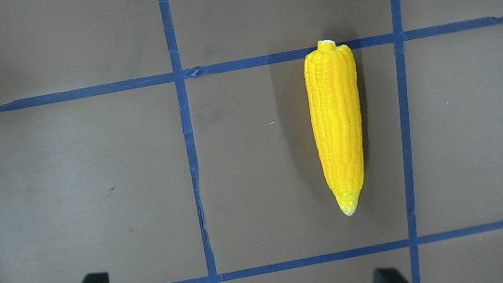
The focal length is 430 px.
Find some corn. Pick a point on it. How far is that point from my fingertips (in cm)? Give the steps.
Where the fingertips would meet: pixel (239, 280), depth ~ 16.0 cm
Corn: pixel (330, 67), depth ~ 42.1 cm
Ahead = object depth - fingertip depth = 42.1 - 16.0 = 26.1 cm
Right of the fingertips ~ 10.8 cm
Down from the fingertips ~ -11.4 cm
Total distance = sqrt(ahead**2 + right**2 + down**2) = sqrt(26.1**2 + 10.8**2 + (-11.4)**2) = 30.5 cm
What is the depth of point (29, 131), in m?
0.464
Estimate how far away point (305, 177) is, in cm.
49.1
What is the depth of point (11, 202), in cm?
47.9
